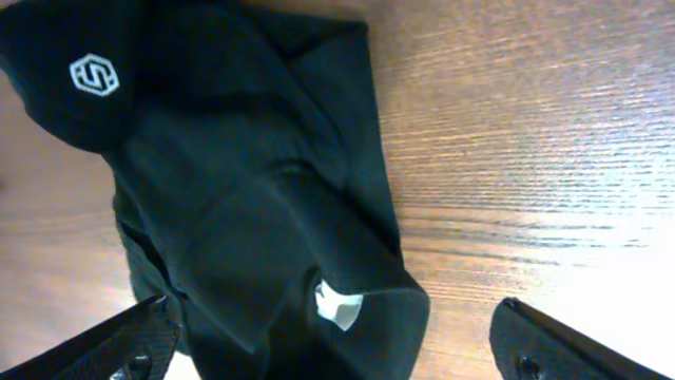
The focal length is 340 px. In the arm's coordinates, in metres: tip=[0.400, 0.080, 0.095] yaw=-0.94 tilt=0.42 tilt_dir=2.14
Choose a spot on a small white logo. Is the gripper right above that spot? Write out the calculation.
Small white logo: pixel (92, 70)
Spot straight below the gripper: (414, 185)
Error right in the picture ≈ -0.134 m
Error up in the picture ≈ 0.058 m
Picture right, in the arm's axes = (cos(yaw), sin(yaw)) = (cos(-0.94), sin(-0.94)) = (0.590, -0.808)
Picture up, in the arm's axes = (-sin(yaw), cos(yaw)) = (0.808, 0.590)
Move = error right × picture right + error up × picture up = -0.134 × (0.590, -0.808) + 0.058 × (0.808, 0.590) = (-0.032, 0.142) m
Goal = tip + move = (0.400, 0.080) + (-0.032, 0.142) = (0.368, 0.222) m
Distance to move = √((-0.032)² + 0.142²) = 0.146 m
Lined up (within 0.02 m)? 0.146 ≥ 0.02, so no
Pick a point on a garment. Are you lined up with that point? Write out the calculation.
Garment: pixel (214, 93)
Spot straight below the gripper: (414, 185)
Error right in the picture ≈ -0.097 m
Error up in the picture ≈ 0.046 m
Picture right, in the arm's axes = (cos(yaw), sin(yaw)) = (cos(-0.94), sin(-0.94)) = (0.590, -0.808)
Picture up, in the arm's axes = (-sin(yaw), cos(yaw)) = (0.808, 0.590)
Move = error right × picture right + error up × picture up = -0.097 × (0.590, -0.808) + 0.046 × (0.808, 0.590) = (-0.020, 0.106) m
Goal = tip + move = (0.400, 0.080) + (-0.020, 0.106) = (0.380, 0.186) m
Distance to move = √((-0.020)² + 0.106²) = 0.108 m
Lined up (within 0.02 m)? 0.108 ≥ 0.02, so no
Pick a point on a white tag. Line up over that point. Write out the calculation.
White tag: pixel (339, 306)
Spot straight below the gripper: (414, 185)
Error right in the picture ≈ -0.029 m
Error up in the picture ≈ -0.067 m
Picture right, in the arm's axes = (cos(yaw), sin(yaw)) = (cos(-0.94), sin(-0.94)) = (0.590, -0.808)
Picture up, in the arm's axes = (-sin(yaw), cos(yaw)) = (0.808, 0.590)
Move = error right × picture right + error up × picture up = -0.029 × (0.590, -0.808) + (-0.067) × (0.808, 0.590) = (-0.071, -0.016) m
Goal = tip + move = (0.400, 0.080) + (-0.071, -0.016) = (0.329, 0.064) m
Distance to move = √((-0.071)² + (-0.016)²) = 0.073 m
Lined up to begin with (within 0.02 m)? 0.073 ≥ 0.02, so no
